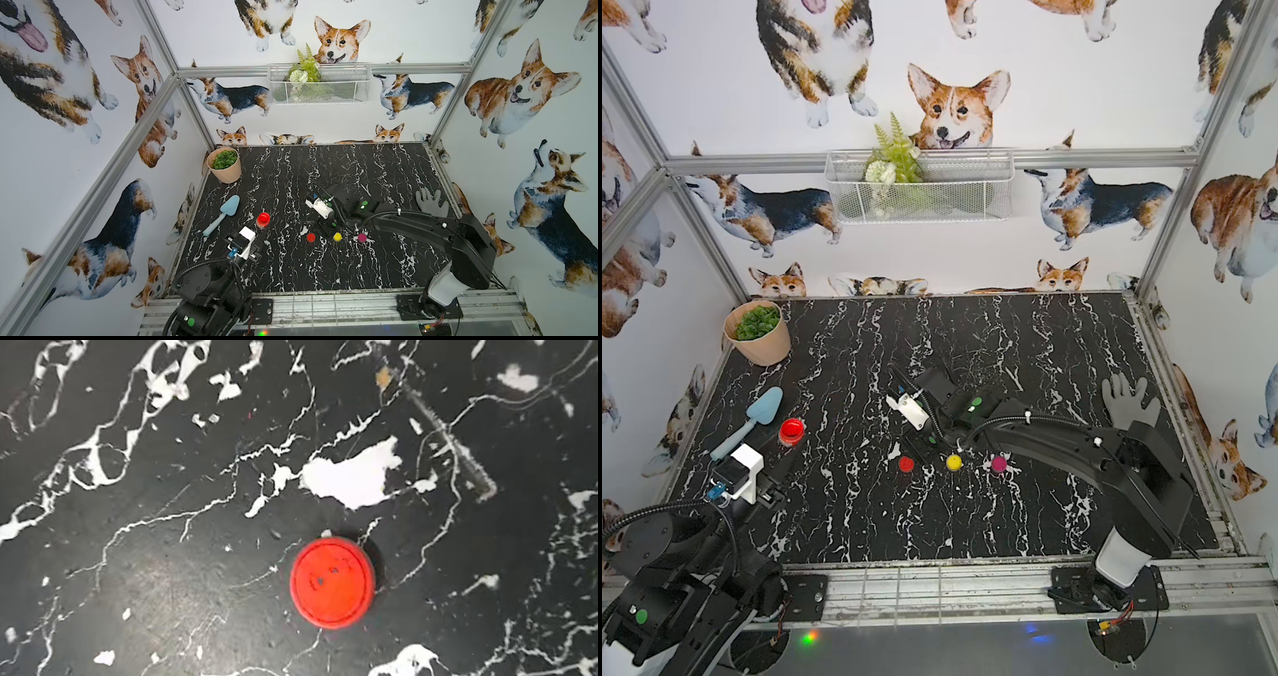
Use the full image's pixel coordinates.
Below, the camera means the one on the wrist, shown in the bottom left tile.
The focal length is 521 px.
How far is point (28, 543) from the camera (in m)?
0.246
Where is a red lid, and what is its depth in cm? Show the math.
Location: (332, 584)
Edge pixels: (292, 566), (374, 597)
Size in pixels = √((374 - 292)² + (597 - 566)²) = 88 px
Real size ≈ 3.4 cm
Distance = focal length × real size / size in pixels = 521 × 3.4 / 88 = 20.1 cm
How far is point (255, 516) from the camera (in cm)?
22.4
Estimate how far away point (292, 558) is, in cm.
21.8
